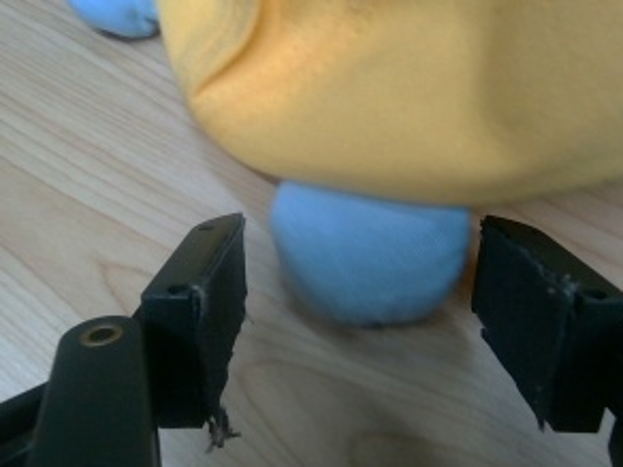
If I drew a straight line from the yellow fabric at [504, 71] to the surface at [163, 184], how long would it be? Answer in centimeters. 9.4
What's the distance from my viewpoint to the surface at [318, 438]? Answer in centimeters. 10.4
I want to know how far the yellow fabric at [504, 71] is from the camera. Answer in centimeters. 7.9
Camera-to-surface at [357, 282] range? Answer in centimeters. 10.0
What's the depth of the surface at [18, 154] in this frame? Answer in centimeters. 13.8
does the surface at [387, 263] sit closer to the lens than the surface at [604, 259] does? yes
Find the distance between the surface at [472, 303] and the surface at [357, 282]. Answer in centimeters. 3.3
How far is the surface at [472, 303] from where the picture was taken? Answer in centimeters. 11.3
